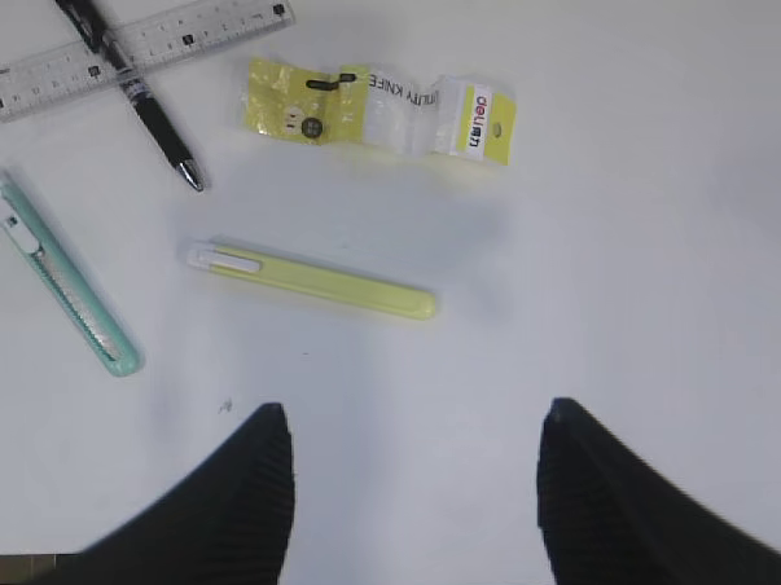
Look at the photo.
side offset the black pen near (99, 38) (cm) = left by 15.7
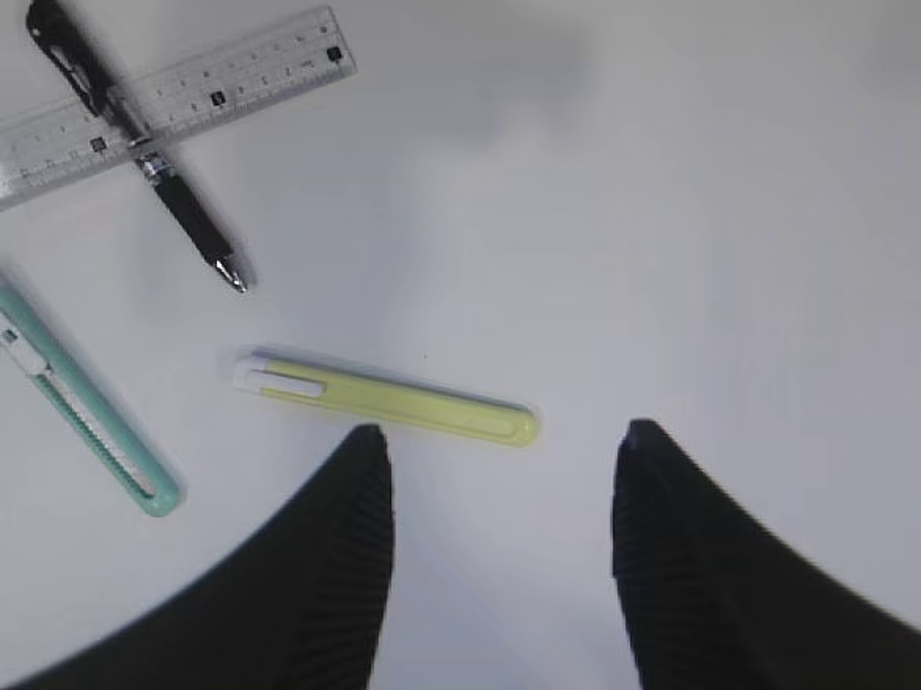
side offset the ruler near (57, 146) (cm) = left by 17.0
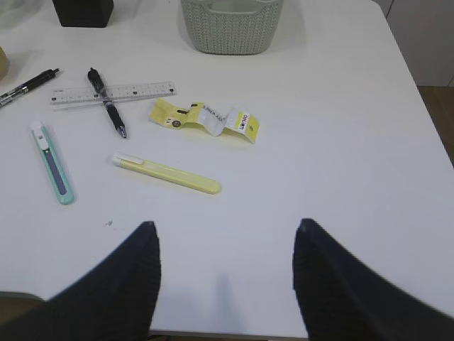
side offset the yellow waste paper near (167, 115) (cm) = left by 6.9
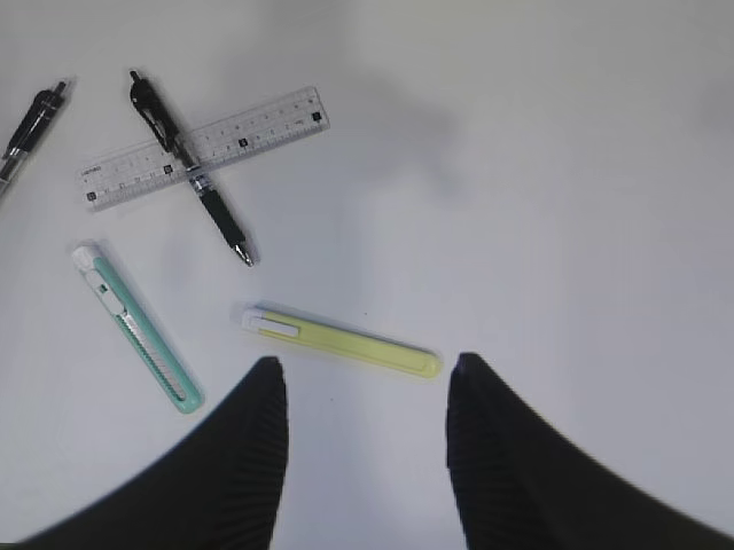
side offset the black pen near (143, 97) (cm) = left by 13.5
